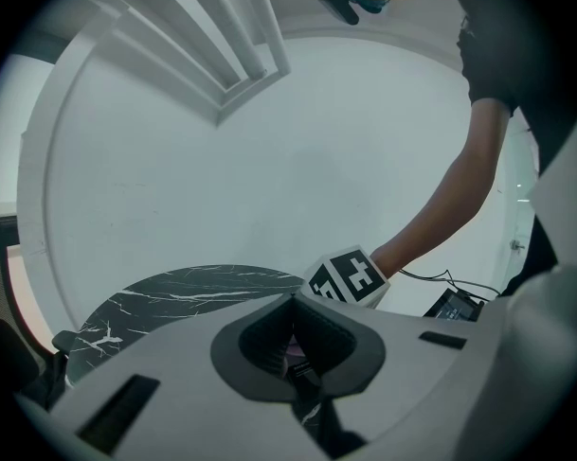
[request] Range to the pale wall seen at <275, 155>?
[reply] It's about 76 centimetres away.
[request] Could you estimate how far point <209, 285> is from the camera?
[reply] Looks like 50 centimetres.
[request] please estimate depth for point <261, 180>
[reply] Around 79 centimetres.
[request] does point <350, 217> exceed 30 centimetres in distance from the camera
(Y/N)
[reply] Y.
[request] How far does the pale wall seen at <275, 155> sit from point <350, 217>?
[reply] I'd say 54 centimetres.
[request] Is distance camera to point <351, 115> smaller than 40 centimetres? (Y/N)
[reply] N.
